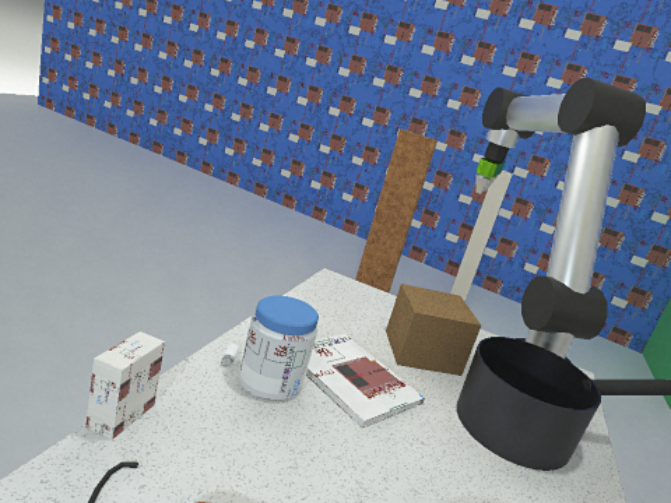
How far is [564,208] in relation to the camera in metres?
0.823

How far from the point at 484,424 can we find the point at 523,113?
66.4 centimetres

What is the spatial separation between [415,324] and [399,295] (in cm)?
9.6

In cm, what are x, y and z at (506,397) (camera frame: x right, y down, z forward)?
(21.1, 18.1, 60.9)

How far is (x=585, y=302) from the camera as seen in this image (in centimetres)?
78.8

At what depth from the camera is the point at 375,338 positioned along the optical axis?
0.842 meters

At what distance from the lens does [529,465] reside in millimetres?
616

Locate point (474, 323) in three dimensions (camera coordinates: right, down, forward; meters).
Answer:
(0.214, 0.111, 0.763)

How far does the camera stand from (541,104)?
958mm

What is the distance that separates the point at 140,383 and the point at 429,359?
0.429m

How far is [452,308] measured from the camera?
0.799 m

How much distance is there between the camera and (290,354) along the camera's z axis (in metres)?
0.598

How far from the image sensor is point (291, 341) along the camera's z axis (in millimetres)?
592

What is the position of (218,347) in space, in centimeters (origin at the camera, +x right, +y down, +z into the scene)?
(-15.9, 13.2, 70.6)

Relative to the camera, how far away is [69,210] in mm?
2640
